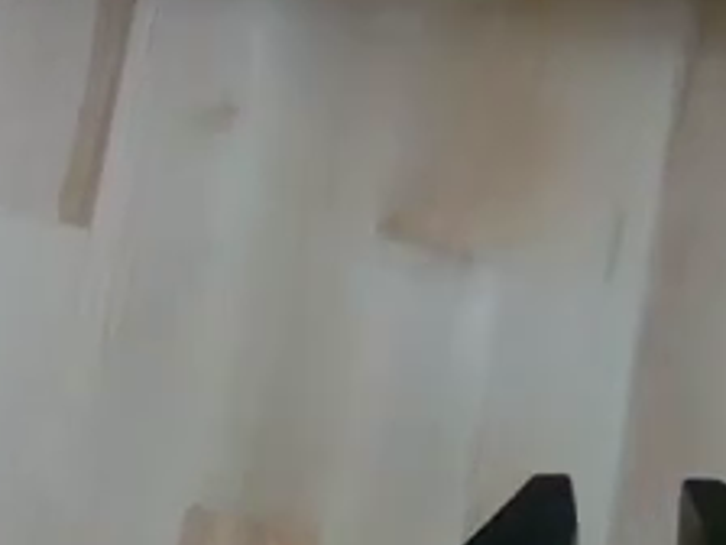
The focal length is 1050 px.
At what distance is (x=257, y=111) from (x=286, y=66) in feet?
0.058

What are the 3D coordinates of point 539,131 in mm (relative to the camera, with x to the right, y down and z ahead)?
(59, -46, 346)

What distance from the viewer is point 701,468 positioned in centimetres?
33.0

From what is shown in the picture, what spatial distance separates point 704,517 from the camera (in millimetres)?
91

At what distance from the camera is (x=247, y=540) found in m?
0.333

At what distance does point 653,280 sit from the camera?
338 mm

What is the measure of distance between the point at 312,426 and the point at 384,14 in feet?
0.447

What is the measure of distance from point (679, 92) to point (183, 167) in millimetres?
164

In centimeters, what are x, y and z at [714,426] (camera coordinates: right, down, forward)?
(11.6, 5.1, 33.1)

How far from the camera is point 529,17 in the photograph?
1.153 feet

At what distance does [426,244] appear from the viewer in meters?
0.343

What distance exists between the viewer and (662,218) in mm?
341

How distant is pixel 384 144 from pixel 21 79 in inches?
4.52

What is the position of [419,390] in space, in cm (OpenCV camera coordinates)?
(1.9, 3.8, 33.7)

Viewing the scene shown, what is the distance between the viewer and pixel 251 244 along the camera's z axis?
0.345 m

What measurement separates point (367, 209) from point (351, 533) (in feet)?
0.339

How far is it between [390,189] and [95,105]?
0.315ft

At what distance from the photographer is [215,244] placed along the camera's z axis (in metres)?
0.345
